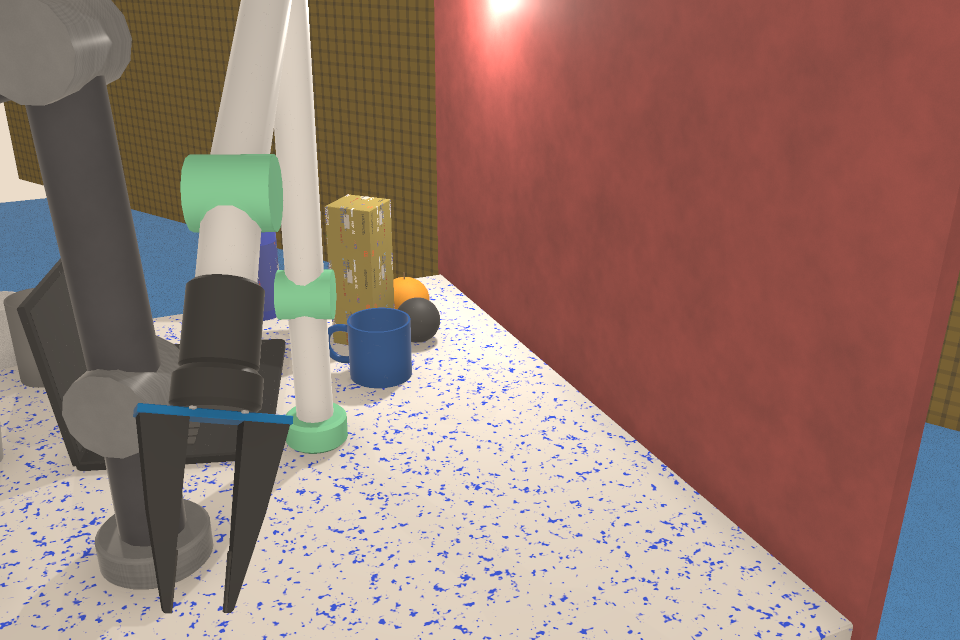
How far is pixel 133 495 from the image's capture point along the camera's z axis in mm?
821

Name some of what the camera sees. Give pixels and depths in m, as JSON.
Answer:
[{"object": "box", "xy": [359, 256], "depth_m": 1.269}, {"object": "mug", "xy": [377, 349], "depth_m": 1.187}]

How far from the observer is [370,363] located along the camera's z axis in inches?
47.09

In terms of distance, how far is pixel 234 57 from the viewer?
0.725 meters

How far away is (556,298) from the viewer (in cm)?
121.9

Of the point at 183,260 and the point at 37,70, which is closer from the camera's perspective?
the point at 37,70

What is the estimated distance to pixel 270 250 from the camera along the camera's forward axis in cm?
138.4

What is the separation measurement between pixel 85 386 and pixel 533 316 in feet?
2.198

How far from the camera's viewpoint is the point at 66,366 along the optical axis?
102.3 cm

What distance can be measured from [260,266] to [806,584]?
0.894 metres

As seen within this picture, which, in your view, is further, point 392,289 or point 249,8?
point 392,289

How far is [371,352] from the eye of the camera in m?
1.189

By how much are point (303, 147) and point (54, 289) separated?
1.118 feet

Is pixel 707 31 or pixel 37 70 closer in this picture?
pixel 37 70

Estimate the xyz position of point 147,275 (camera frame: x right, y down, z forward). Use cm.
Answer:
(-151.5, -20.3, 414.1)

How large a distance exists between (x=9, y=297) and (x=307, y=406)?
0.467 meters

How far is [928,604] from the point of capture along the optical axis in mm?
2140

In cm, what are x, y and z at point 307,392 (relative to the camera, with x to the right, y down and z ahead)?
(-19.7, 8.3, 104.0)
